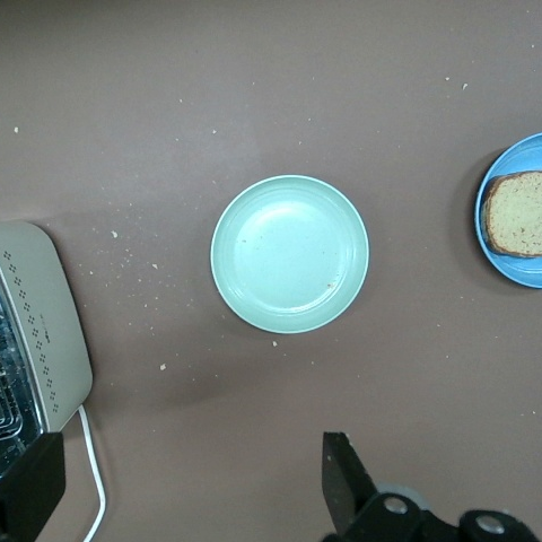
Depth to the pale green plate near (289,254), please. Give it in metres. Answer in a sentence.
From the lens, the pale green plate near (289,254) is about 0.563 metres away.

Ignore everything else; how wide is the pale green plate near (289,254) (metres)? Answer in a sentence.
The breadth of the pale green plate near (289,254) is about 0.200 metres.

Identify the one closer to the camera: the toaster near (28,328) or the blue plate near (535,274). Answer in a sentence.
Looking at the toaster near (28,328) and the blue plate near (535,274), what sits nearer the lens is the toaster.

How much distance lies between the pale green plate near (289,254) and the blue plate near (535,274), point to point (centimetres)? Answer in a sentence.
The 3D distance between the pale green plate near (289,254) and the blue plate near (535,274) comes to 32.0 centimetres.

